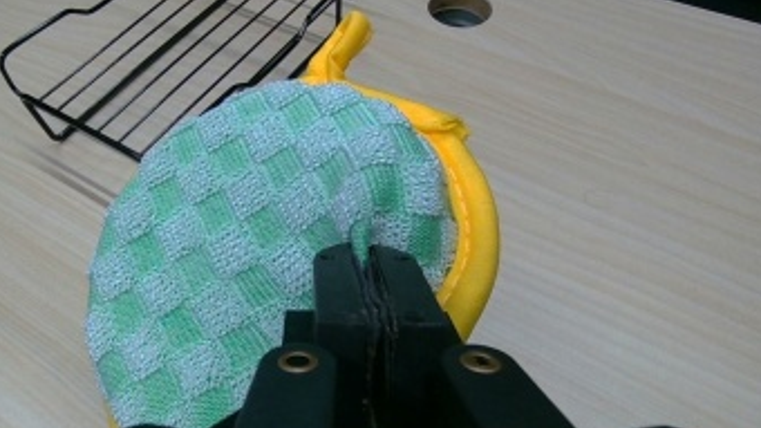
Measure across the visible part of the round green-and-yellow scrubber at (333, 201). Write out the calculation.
Actual size ≈ 12.4 cm
Opposite edges: (89, 292), (467, 152)
Size in the image = sqrt((467 - 89)^2 + (292 - 152)^2) = 403 px
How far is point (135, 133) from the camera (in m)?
0.337
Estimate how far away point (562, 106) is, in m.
0.328
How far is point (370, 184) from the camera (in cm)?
11.5
